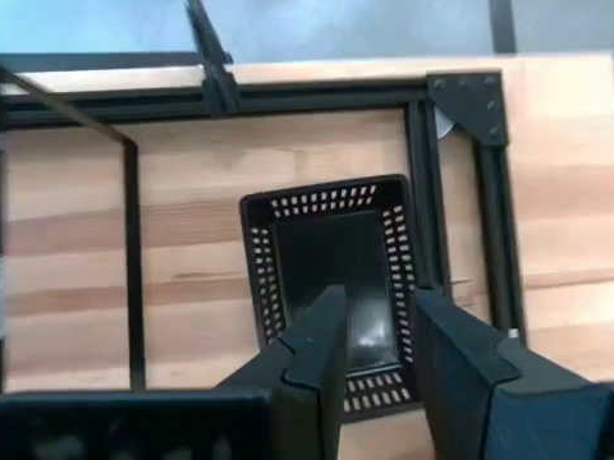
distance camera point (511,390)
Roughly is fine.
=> 0.06 metres
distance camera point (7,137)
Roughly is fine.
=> 0.34 metres
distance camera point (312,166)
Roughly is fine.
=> 0.33 metres
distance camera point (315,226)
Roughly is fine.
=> 0.33 metres
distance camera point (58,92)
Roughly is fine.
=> 0.33 metres
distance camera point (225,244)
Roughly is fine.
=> 0.33 metres
